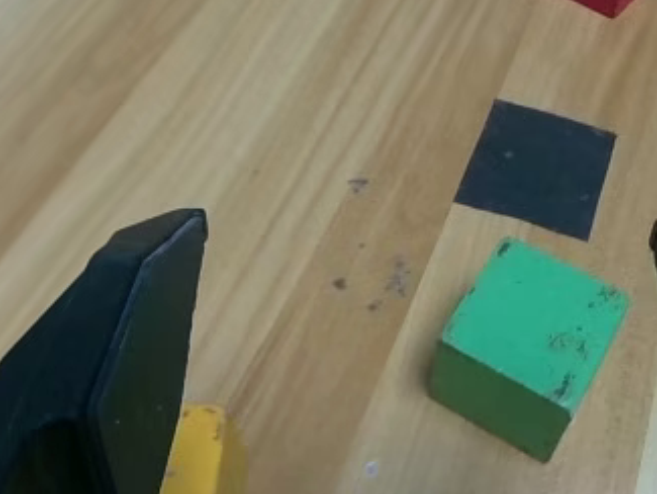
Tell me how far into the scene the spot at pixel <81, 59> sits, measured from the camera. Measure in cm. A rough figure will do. 34
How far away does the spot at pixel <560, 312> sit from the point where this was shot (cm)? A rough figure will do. 22
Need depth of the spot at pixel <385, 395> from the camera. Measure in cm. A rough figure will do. 25
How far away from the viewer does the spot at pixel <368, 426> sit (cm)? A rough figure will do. 24
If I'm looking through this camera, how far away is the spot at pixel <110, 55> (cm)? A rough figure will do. 34
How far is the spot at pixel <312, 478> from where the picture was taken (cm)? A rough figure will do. 24
